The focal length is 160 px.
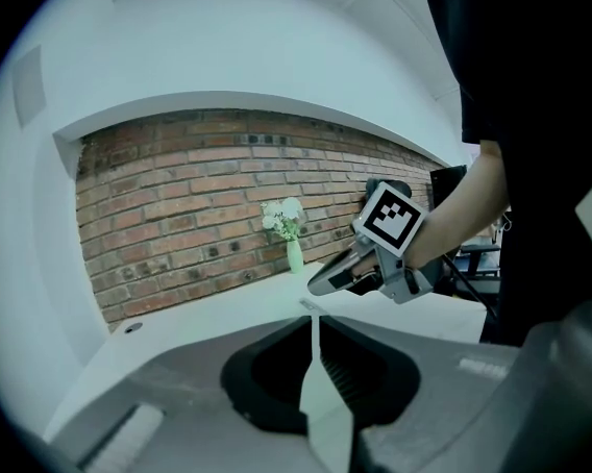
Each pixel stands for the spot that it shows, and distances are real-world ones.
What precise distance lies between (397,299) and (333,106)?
2.453 feet

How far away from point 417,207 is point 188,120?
2.433 feet

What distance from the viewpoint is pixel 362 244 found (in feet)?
0.625

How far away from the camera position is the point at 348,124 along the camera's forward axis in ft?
2.307

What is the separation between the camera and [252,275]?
1.897 ft

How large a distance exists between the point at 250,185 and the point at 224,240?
219mm

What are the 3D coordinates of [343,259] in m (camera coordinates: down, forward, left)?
(0.033, 0.211, -0.066)

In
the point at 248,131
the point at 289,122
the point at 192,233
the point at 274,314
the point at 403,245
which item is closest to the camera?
the point at 403,245

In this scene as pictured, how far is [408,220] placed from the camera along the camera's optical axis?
15.0 cm

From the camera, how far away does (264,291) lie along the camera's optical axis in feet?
1.580

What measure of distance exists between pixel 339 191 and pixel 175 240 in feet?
2.358

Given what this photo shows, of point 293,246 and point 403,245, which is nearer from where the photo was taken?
point 403,245

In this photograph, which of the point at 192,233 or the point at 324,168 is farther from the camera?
the point at 324,168

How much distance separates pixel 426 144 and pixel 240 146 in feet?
5.011

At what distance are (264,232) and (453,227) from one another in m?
0.554

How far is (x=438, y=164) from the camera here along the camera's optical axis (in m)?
1.475

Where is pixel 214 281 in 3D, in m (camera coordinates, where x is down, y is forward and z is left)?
(0.158, 0.519, 0.289)

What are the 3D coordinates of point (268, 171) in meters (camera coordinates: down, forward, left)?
(-0.258, 0.599, 0.112)

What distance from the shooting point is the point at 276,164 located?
0.612 metres

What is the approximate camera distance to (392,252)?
158 millimetres

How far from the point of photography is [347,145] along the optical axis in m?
0.776

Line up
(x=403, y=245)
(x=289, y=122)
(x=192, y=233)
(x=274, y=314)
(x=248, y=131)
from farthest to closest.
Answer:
(x=289, y=122) > (x=248, y=131) > (x=192, y=233) > (x=274, y=314) > (x=403, y=245)
